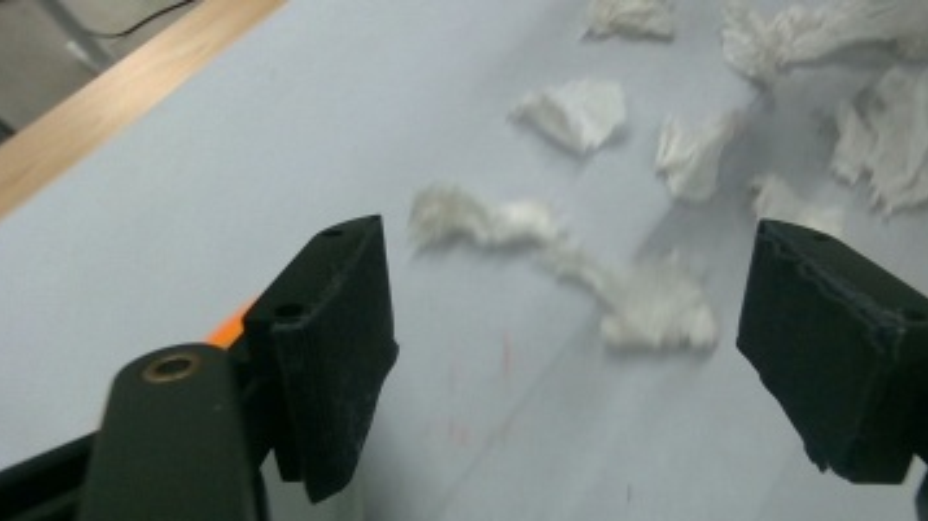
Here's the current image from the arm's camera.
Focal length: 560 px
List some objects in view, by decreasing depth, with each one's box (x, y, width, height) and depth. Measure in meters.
crumpled white tissue: [511, 80, 116, 76]; 0.286 m
crumpled white tissue: [656, 111, 85, 91]; 0.265 m
crumpled white tissue: [410, 184, 153, 65]; 0.252 m
orange object: [207, 303, 44, 47]; 0.249 m
crumpled white tissue: [752, 174, 93, 64]; 0.248 m
crumpled white tissue: [544, 244, 174, 106]; 0.235 m

